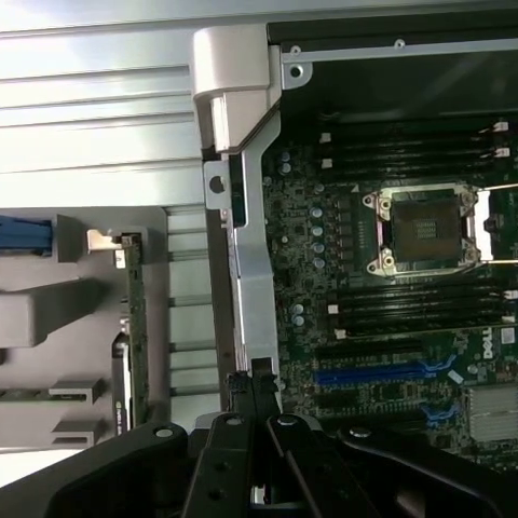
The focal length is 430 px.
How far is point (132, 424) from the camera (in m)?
0.295
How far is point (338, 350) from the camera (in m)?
0.353
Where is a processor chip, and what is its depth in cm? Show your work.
Location: (426, 227)
Endpoints: (392, 230), (461, 228)
Size in the image = √((461 - 392)² + (230 - 228)²) = 69 px
Actual size ≈ 5.8 cm
Distance from the camera = focal length × actual size / size in the image = 430 × 5.8 / 69 = 36.1 cm
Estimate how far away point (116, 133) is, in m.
0.364
